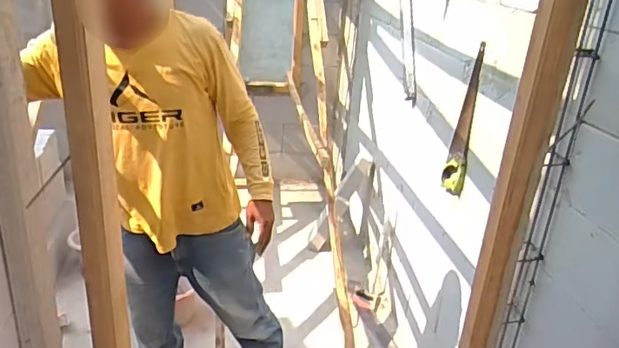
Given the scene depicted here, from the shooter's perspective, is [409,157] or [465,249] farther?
[409,157]

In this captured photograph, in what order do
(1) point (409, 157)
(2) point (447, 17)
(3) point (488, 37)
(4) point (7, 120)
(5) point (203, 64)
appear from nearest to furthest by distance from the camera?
(4) point (7, 120), (5) point (203, 64), (3) point (488, 37), (2) point (447, 17), (1) point (409, 157)

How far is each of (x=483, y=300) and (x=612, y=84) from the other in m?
0.531

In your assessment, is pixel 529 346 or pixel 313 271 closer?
pixel 529 346

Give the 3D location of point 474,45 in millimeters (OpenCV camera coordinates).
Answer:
(530, -412, 1724)

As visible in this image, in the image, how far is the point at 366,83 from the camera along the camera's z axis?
281.9 cm

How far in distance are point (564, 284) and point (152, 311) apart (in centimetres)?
111.6

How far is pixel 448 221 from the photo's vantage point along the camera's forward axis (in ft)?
6.155

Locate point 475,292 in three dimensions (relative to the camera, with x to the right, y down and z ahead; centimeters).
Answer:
(34.5, 24.7, 111.8)

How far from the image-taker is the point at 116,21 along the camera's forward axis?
1.218 meters

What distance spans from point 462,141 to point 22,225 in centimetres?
130.1

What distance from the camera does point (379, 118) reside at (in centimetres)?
259.8

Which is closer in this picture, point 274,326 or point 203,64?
point 203,64

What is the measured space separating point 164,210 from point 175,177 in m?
0.095

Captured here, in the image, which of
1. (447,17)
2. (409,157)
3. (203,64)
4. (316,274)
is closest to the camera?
(203,64)

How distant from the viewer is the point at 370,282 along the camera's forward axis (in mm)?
2533

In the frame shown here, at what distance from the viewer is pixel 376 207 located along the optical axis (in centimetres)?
265.6

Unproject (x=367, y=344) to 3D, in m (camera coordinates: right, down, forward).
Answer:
(0.239, 0.706, 2.217)

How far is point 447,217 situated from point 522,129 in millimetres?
986

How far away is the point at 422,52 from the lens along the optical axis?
210.8cm

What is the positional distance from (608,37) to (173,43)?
0.963m

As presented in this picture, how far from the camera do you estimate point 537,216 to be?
1356 mm

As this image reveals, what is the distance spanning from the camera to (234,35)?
96.82 inches
